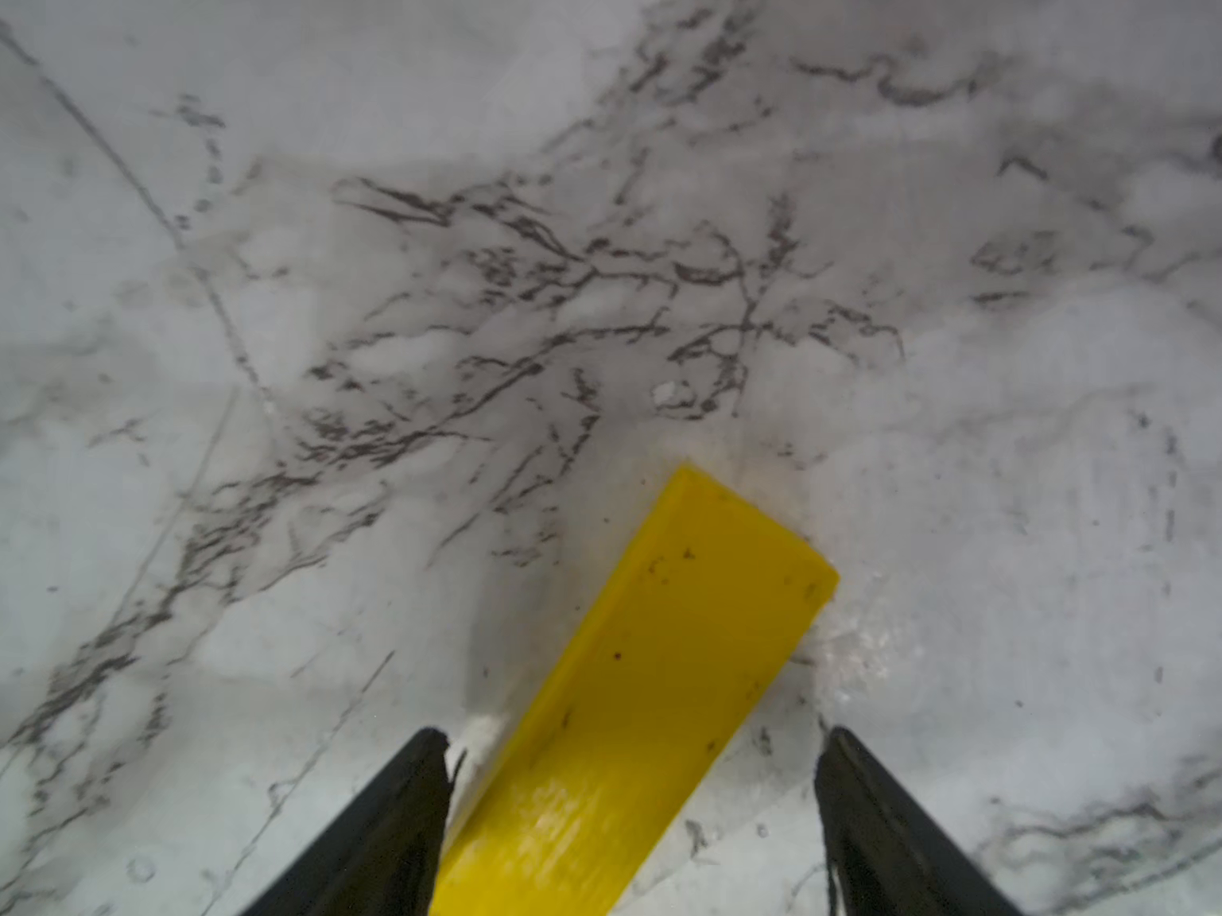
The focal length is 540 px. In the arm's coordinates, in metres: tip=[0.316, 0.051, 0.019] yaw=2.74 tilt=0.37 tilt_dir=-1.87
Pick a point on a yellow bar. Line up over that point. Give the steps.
Yellow bar: at (638, 702)
Where the gripper would land: (644, 772)
Error right in the picture ≈ -0.001 m
Error up in the picture ≈ 0.014 m
Picture right, in the arm's axes = (cos(yaw), sin(yaw)) = (cos(2.74), sin(2.74)) = (-0.920, 0.391)
Picture up, in the arm's axes = (-sin(yaw), cos(yaw)) = (-0.391, -0.920)
Move = error right · picture right + error up · picture up = -0.001 · (-0.920, 0.391) + 0.014 · (-0.391, -0.920) = (-0.005, -0.013) m
Goal = tip + move = (0.316, 0.051) + (-0.005, -0.013) = (0.311, 0.038) m
Length of the move = √((-0.005)² + (-0.013)²) = 0.014 m
Lined up before moving (within 0.02 m)? 0.014 < 0.02, so yes
